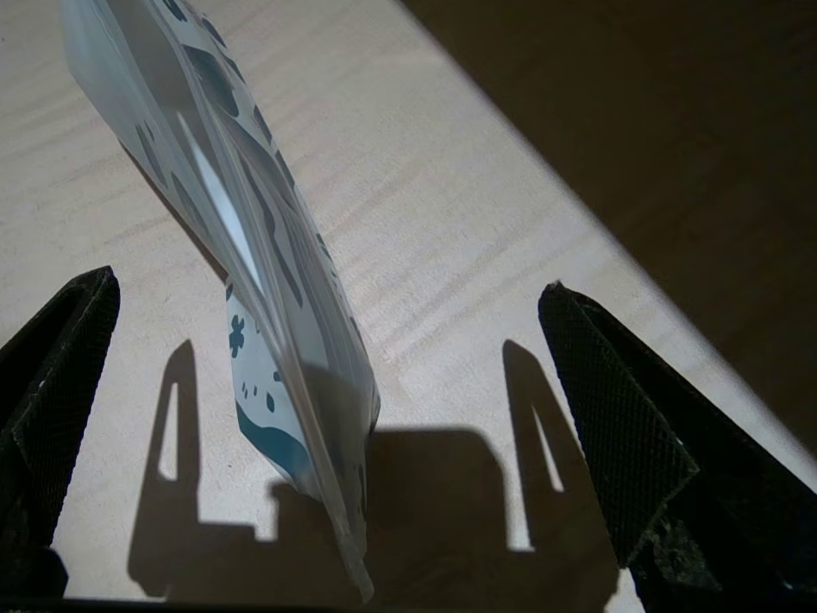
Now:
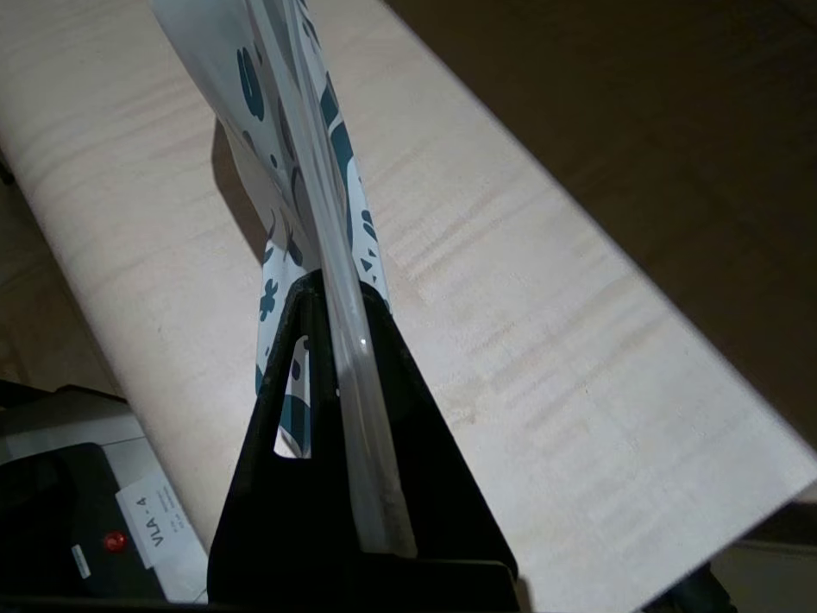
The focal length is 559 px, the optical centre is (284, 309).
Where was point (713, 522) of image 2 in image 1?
out of view
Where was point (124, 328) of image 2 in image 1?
hidden
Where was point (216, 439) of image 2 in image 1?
[117, 582]
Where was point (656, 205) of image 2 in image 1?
[743, 259]
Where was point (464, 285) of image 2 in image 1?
[464, 372]
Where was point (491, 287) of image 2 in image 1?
[502, 377]
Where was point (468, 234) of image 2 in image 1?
[473, 297]
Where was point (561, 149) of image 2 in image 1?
[606, 176]
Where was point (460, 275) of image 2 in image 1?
[458, 358]
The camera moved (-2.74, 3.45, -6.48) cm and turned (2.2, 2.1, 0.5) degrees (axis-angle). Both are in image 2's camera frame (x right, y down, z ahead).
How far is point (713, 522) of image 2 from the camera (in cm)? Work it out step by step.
Match in image 1: out of view, so can't triangulate
Depth ≈ 19.2 cm
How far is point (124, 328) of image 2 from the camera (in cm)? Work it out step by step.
Match in image 1: hidden, so can't triangulate
Depth ≈ 24.5 cm
